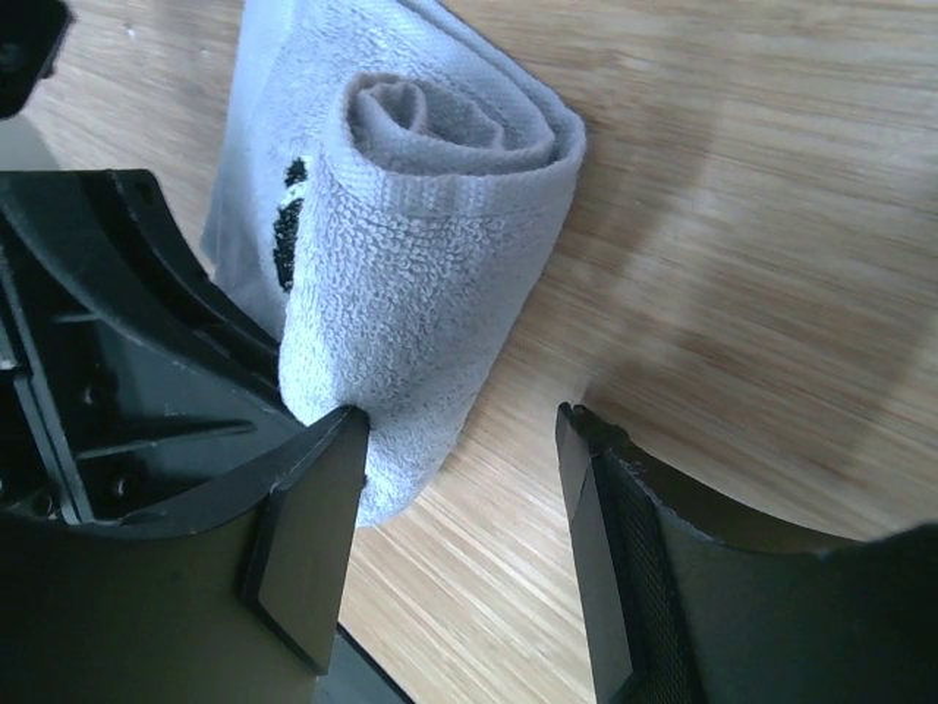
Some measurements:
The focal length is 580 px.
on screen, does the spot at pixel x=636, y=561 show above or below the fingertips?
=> below
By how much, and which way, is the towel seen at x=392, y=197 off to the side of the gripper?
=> 0.013 m left
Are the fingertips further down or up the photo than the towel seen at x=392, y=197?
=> down
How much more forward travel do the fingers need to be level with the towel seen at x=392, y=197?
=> ~0.013 m
